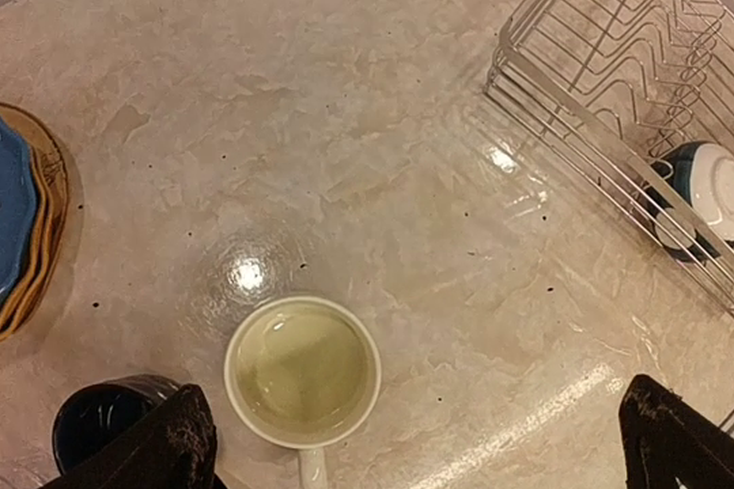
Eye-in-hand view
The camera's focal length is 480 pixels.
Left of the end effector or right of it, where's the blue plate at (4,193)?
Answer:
Left.
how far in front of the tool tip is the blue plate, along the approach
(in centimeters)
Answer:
16.1 cm.
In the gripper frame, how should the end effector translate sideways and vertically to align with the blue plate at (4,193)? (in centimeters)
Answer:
28.5 cm to the left, 3.7 cm down.
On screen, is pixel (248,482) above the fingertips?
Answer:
No.
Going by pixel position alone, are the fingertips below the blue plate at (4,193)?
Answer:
Yes.
